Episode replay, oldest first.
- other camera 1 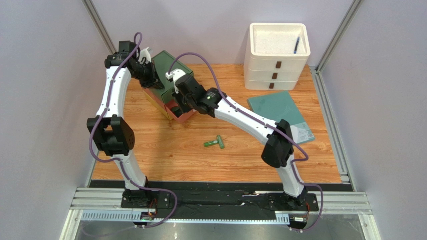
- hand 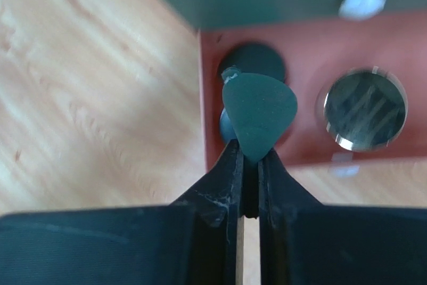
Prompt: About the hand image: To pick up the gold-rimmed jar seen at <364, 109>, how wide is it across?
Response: About 5.4 cm, judging by the image.

